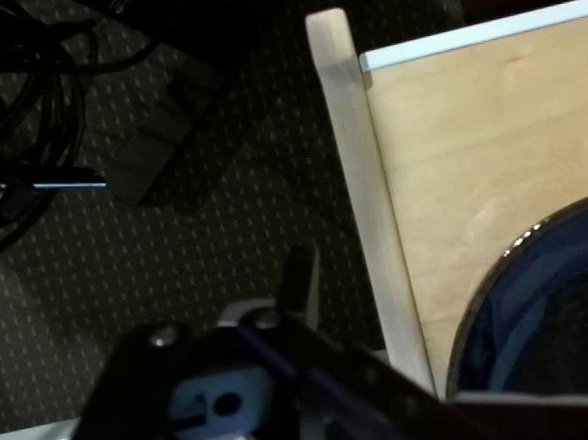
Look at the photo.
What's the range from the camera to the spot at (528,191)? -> 10.7 in
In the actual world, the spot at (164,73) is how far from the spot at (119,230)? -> 11.3 in
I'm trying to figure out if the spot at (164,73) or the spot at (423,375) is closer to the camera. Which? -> the spot at (423,375)
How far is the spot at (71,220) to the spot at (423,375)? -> 35.3 in
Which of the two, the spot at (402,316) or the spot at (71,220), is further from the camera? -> the spot at (71,220)
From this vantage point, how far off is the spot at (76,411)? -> 44.4 in
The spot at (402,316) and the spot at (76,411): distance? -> 39.2 in
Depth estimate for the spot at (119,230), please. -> 41.7 in
